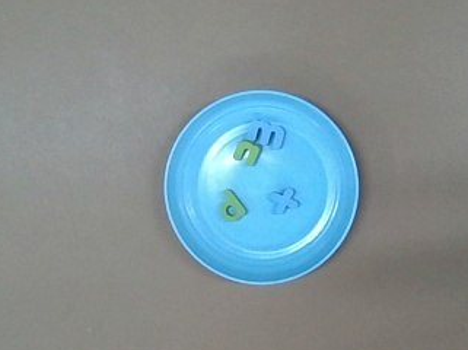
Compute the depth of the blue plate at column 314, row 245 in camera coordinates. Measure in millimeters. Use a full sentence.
The blue plate at column 314, row 245 sits 596 mm from the camera.
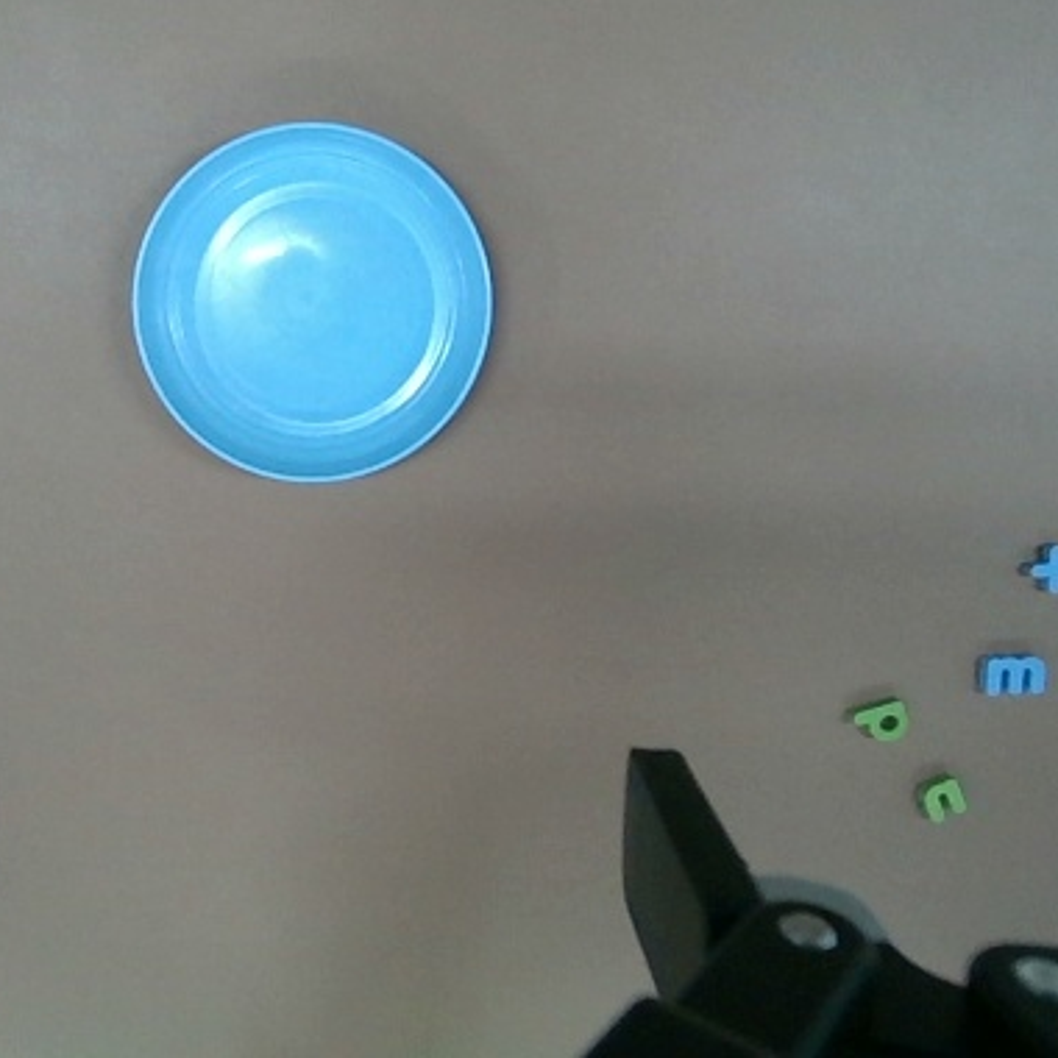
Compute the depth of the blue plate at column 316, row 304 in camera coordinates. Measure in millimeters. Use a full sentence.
The blue plate at column 316, row 304 sits 621 mm from the camera.
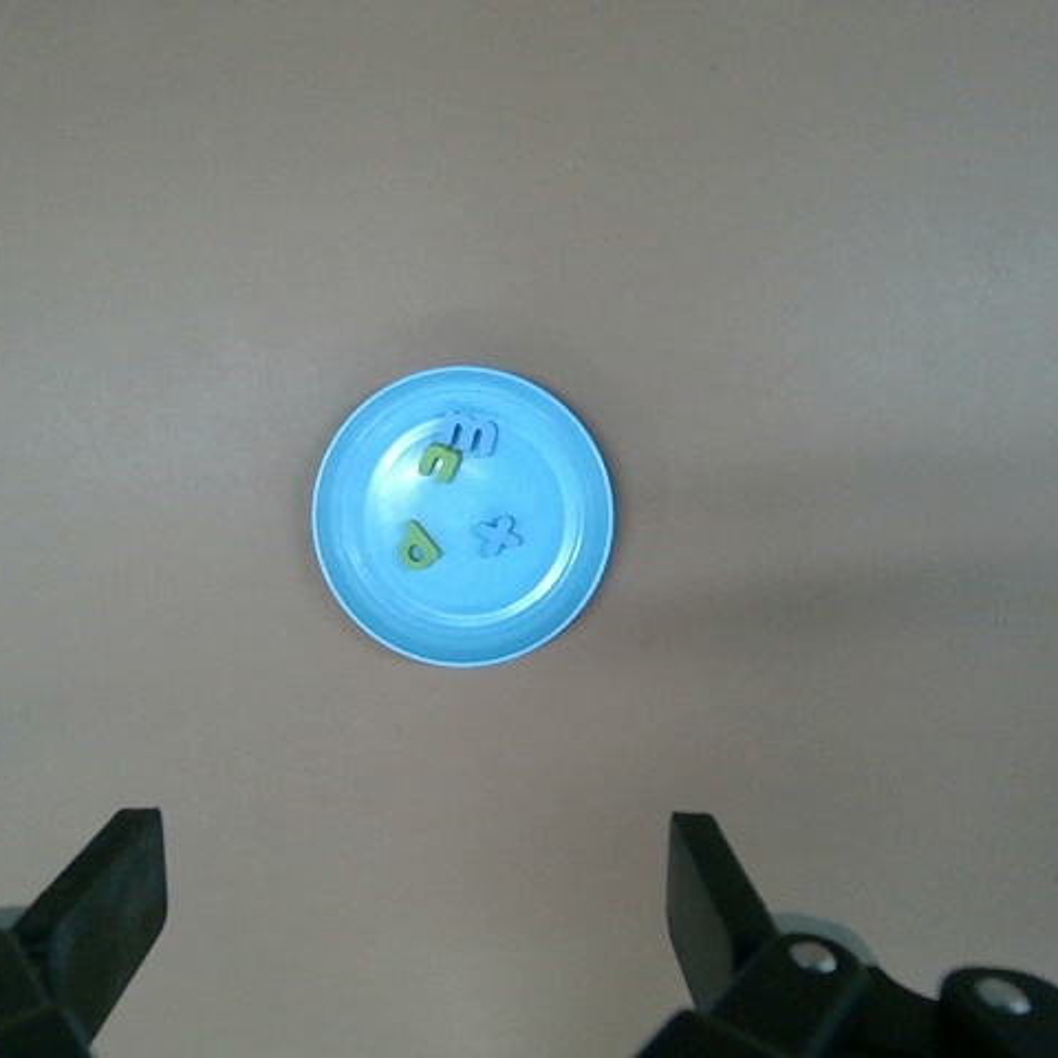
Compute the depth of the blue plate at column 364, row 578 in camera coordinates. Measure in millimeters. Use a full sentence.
The blue plate at column 364, row 578 sits 590 mm from the camera.
